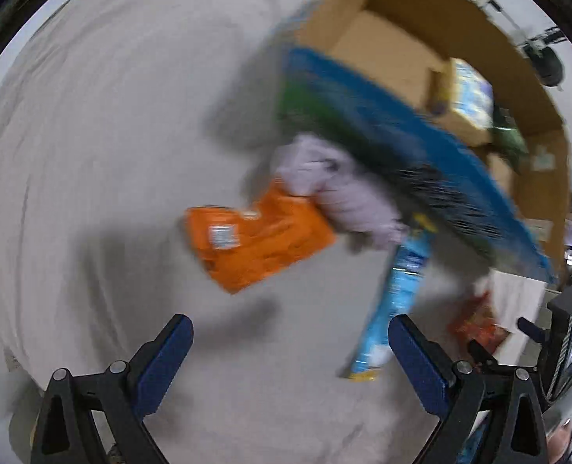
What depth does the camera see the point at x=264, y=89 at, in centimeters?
Maybe 19.3 cm.
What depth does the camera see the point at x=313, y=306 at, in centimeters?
Maybe 19.6 cm.
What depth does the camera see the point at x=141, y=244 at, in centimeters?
Maybe 17.7 cm.
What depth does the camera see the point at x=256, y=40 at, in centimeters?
Maybe 19.3 cm.
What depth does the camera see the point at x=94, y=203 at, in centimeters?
Maybe 17.0 cm.
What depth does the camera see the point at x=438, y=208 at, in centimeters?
Maybe 19.6 cm.
